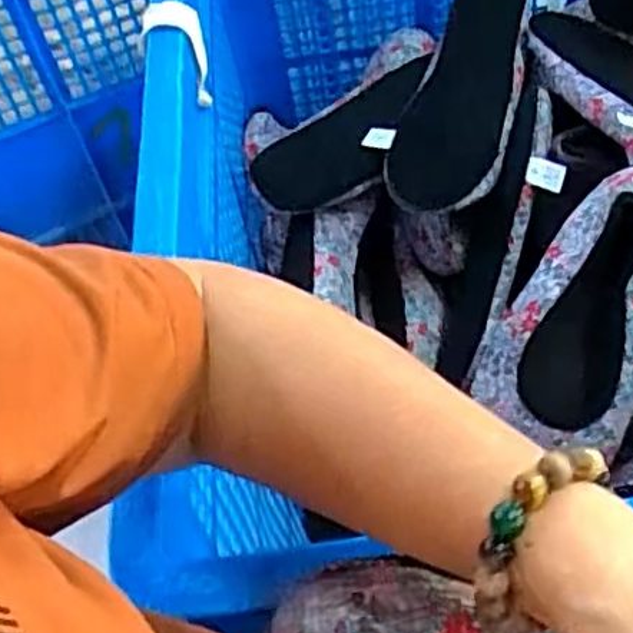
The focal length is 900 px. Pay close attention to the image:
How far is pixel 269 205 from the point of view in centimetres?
74.8

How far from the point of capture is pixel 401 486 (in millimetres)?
269

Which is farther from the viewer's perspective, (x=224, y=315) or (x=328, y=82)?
(x=328, y=82)

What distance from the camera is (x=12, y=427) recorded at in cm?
24.4

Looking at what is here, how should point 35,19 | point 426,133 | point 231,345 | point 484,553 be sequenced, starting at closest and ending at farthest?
point 484,553, point 231,345, point 426,133, point 35,19

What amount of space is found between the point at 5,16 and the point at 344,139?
33.9 cm

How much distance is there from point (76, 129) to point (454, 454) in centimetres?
79.4

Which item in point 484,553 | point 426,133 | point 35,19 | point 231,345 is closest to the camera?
point 484,553

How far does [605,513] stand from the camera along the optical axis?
239 mm

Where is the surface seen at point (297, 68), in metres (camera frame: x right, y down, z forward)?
(-0.018, -0.255, 0.930)

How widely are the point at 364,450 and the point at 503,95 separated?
0.54m

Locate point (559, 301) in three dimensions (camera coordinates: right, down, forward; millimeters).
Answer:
(167, -10, 605)

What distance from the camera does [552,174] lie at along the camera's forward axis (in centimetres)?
68.4

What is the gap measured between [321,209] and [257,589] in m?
0.45

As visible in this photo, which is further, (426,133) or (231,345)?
(426,133)

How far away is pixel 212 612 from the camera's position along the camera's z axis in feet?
1.18

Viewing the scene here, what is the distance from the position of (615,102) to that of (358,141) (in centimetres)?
21.7

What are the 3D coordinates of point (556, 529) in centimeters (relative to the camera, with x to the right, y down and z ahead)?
(6.4, 5.7, 23.7)

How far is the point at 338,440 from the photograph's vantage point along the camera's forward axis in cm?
28.5

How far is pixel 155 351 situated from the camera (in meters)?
0.30

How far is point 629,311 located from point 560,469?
38.2 cm

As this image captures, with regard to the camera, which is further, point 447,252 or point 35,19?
point 35,19

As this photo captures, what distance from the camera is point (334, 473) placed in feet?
0.97
